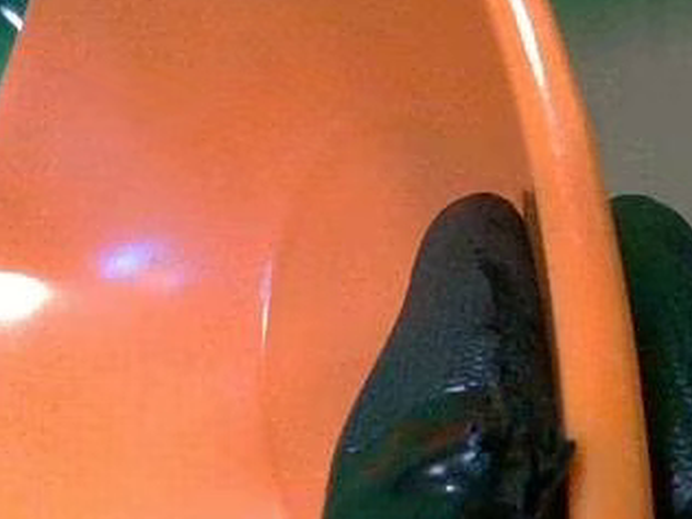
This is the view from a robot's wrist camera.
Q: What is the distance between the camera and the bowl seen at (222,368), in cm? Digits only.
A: 20.0
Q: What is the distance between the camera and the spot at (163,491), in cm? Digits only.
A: 20.5
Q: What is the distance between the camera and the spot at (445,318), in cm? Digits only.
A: 6.9
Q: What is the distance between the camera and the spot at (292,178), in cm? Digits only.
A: 17.6
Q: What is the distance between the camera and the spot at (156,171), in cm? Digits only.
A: 20.1
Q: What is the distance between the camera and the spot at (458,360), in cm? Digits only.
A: 6.6
